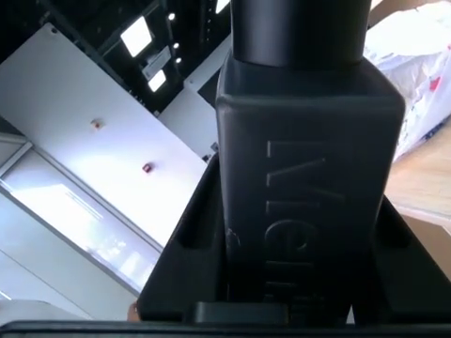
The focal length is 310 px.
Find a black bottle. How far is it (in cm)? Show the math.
Position in the image: (311, 104)
Edges: (220, 150), (394, 150)
Span in pixels = 394 - 220 = 174 px
Real span ≈ 3.4 cm
Depth = focal length * real span / span in pixels = 310 * 3.4 / 174 = 6.1 cm
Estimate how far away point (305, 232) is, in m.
0.072
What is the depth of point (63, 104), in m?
3.167
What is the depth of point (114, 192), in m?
3.363
